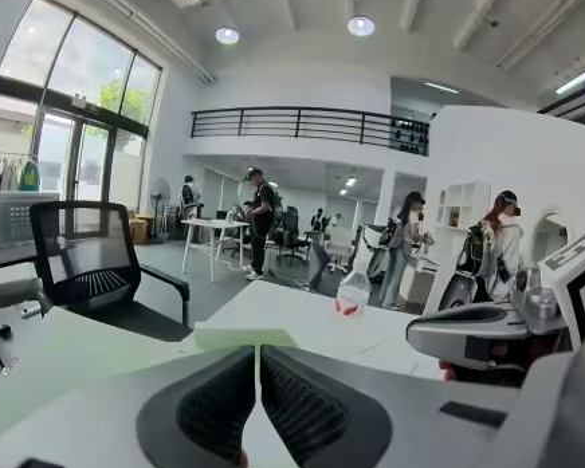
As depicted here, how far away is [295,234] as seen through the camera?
15.125 ft

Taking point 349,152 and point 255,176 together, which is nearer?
point 255,176

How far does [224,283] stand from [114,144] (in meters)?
4.410

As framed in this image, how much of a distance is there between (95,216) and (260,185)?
2370 millimetres

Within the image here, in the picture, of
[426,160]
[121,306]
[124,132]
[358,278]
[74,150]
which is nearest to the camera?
[358,278]

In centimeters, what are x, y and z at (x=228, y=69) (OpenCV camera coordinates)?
(-189.5, -558.7, 559.7)

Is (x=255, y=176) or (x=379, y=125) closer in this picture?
(x=255, y=176)

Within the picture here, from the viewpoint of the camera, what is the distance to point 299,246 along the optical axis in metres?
4.862

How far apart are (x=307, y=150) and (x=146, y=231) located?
188.41 inches

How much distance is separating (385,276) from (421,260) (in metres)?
0.640

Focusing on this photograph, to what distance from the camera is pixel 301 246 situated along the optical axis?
492.5cm

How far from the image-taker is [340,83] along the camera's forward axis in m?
5.321

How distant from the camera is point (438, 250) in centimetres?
362.2

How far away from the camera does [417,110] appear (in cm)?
561.3

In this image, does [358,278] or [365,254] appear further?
[365,254]

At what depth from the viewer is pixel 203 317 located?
1.851m

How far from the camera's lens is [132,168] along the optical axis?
13.912 ft

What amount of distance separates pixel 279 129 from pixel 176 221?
13.012ft

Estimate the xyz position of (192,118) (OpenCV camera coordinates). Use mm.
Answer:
(-3172, -3923, 5784)

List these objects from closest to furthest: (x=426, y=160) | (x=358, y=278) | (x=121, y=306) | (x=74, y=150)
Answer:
(x=358, y=278)
(x=121, y=306)
(x=74, y=150)
(x=426, y=160)

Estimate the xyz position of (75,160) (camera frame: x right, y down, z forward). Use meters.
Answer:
(-4.370, -1.658, 2.679)

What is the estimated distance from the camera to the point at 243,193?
7.858 metres

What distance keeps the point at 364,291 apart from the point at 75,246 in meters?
1.151
